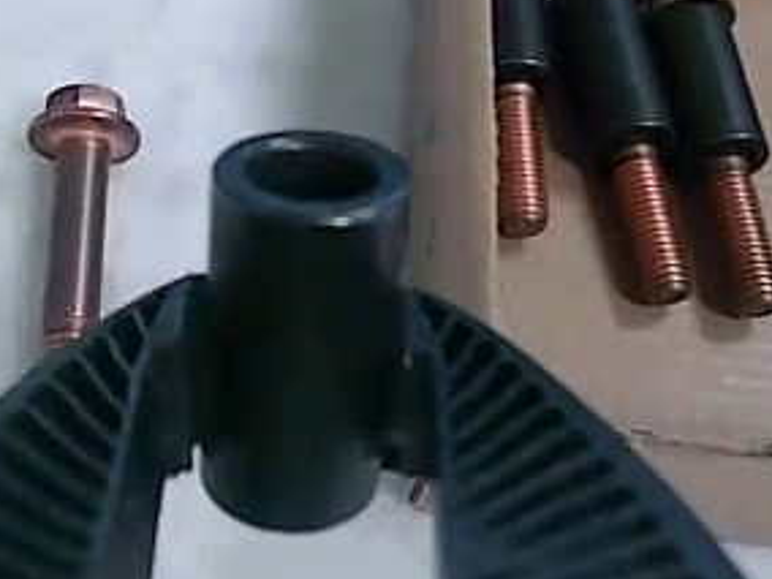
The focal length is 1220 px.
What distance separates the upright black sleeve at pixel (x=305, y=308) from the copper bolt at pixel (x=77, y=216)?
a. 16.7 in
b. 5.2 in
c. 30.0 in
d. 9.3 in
b
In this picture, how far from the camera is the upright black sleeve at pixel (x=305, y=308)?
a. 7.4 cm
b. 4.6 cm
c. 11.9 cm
c
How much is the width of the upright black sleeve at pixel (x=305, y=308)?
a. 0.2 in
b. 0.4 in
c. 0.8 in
c
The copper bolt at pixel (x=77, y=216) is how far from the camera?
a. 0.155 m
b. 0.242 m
b
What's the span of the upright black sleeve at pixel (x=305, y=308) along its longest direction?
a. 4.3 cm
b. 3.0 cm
a
